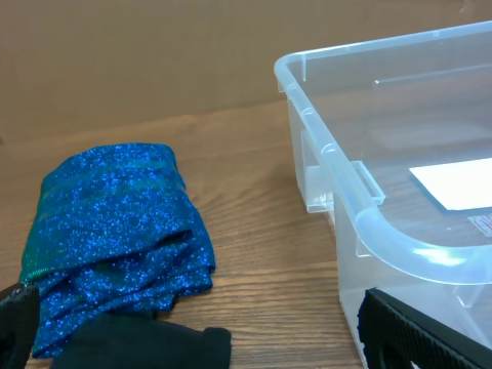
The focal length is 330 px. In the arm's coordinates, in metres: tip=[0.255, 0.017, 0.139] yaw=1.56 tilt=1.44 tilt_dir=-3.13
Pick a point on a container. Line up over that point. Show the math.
Container: pixel (407, 101)
Where the gripper would land: below the picture
Error right in the picture: about 0.204 m
Error up in the picture: about 0.266 m
Picture right, in the arm's axes = (cos(yaw), sin(yaw)) = (cos(1.56), sin(1.56)) = (0.011, 1.000)
Picture up, in the arm's axes = (-sin(yaw), cos(yaw)) = (-1.000, 0.011)
Move = error right * picture right + error up * picture up = 0.204 * (0.011, 1.000) + 0.266 * (-1.000, 0.011) = (-0.264, 0.207) m
Goal = tip + move = (0.255, 0.017) + (-0.264, 0.207) = (-0.009, 0.224) m
Distance to move = sqrt((-0.264)^2 + 0.207^2) = 0.335 m
Lined up before moving (within 0.02 m)? 0.335 >= 0.02, so no
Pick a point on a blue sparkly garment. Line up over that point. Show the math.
Blue sparkly garment: pixel (120, 256)
Where the gripper would land: below the picture
Error right in the picture: about -0.079 m
Error up in the picture: about 0.127 m
Picture right, in the arm's axes = (cos(yaw), sin(yaw)) = (cos(1.56), sin(1.56)) = (0.011, 1.000)
Picture up, in the arm's axes = (-sin(yaw), cos(yaw)) = (-1.000, 0.011)
Move = error right * picture right + error up * picture up = -0.079 * (0.011, 1.000) + 0.127 * (-1.000, 0.011) = (-0.128, -0.078) m
Goal = tip + move = (0.255, 0.017) + (-0.128, -0.078) = (0.127, -0.061) m
Distance to move = sqrt((-0.128)^2 + (-0.078)^2) = 0.150 m
Lined up before moving (within 0.02 m)? 0.150 >= 0.02, so no
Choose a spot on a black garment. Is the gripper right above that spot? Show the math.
Black garment: pixel (118, 341)
Where the gripper would land: below the picture
Error right in the picture: about -0.074 m
Error up in the picture: about 0.066 m
Picture right, in the arm's axes = (cos(yaw), sin(yaw)) = (cos(1.56), sin(1.56)) = (0.011, 1.000)
Picture up, in the arm's axes = (-sin(yaw), cos(yaw)) = (-1.000, 0.011)
Move = error right * picture right + error up * picture up = -0.074 * (0.011, 1.000) + 0.066 * (-1.000, 0.011) = (-0.067, -0.073) m
Goal = tip + move = (0.255, 0.017) + (-0.067, -0.073) = (0.188, -0.056) m
Distance to move = sqrt((-0.067)^2 + (-0.073)^2) = 0.099 m
Lined up (within 0.02 m)? 0.099 >= 0.02, so no
